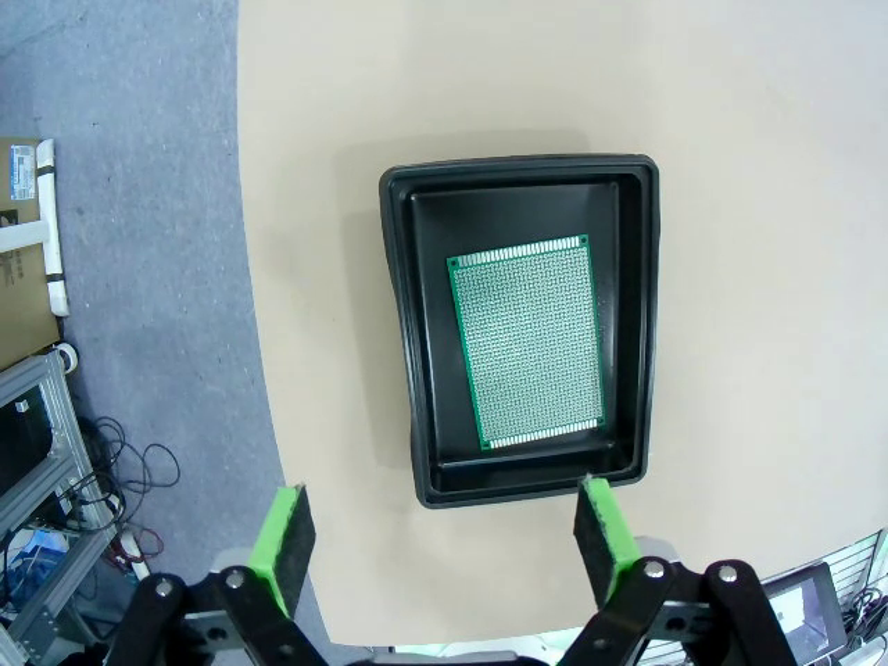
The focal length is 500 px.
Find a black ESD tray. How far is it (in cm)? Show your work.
Pixel: (446, 208)
Opposite edges: (403, 339), (656, 313)
Span in pixels = √((656 − 403)² + (339 − 313)²) = 254 px
Real span ≈ 13.3 cm
Distance from the camera = focal length × real span ÷ span in pixels = 500 × 13.3 ÷ 254 = 26.2 cm
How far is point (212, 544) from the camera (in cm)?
137.3
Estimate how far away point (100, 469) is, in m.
1.24
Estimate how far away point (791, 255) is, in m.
0.28
